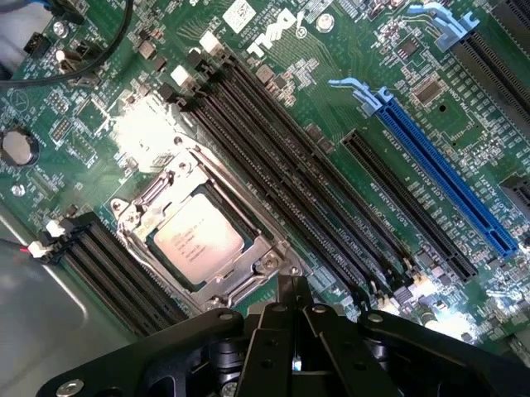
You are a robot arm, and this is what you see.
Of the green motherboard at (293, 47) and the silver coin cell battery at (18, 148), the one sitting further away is the silver coin cell battery.
